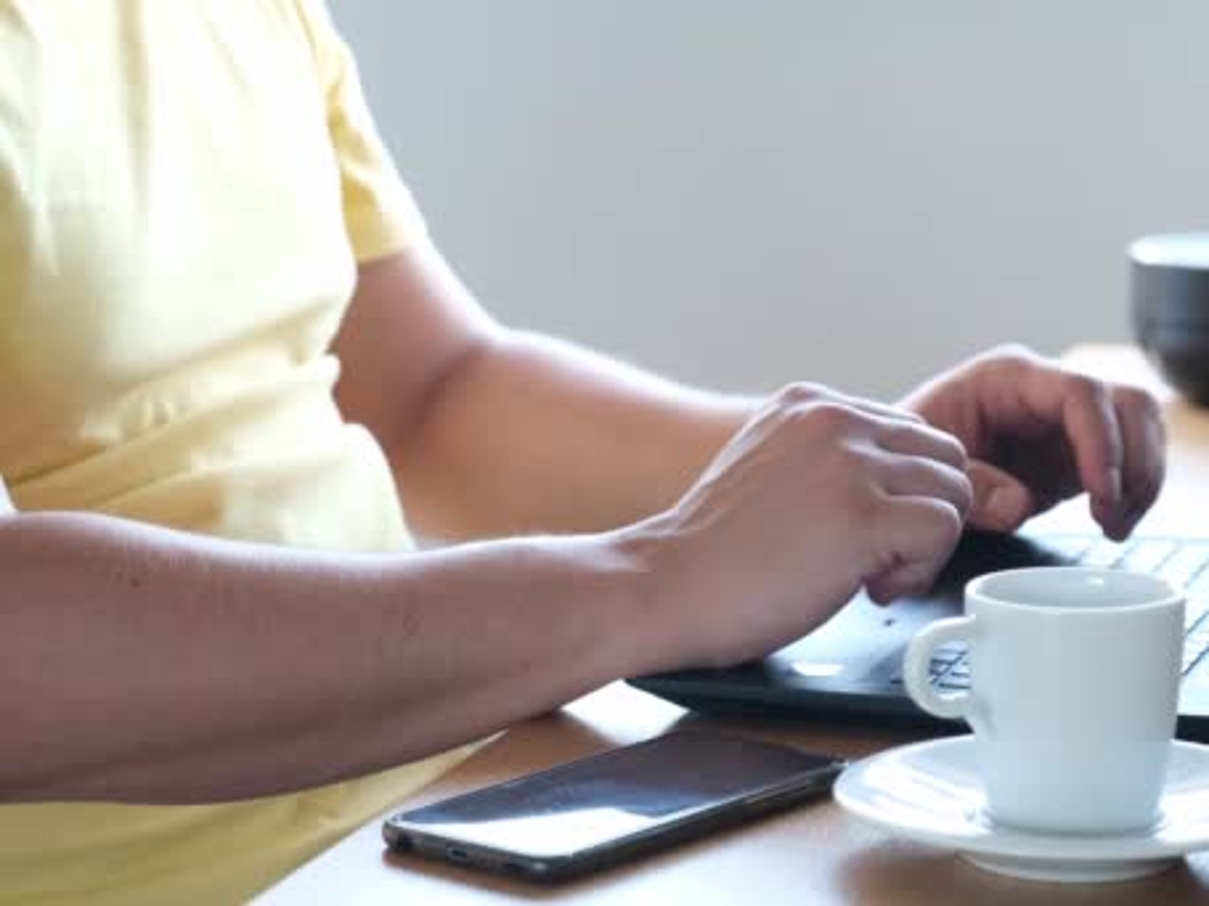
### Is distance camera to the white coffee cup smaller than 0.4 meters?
No

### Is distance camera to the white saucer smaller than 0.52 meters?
No

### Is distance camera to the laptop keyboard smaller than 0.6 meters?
No

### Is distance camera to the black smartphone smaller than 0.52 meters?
No

